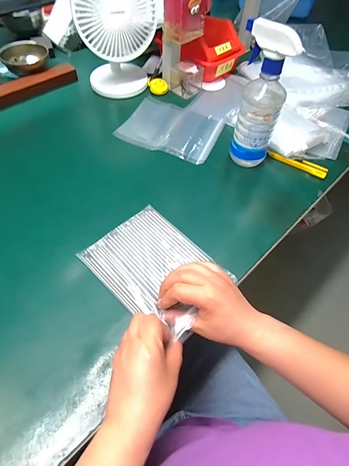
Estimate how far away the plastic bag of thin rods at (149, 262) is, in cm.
40.4
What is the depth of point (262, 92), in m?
0.441
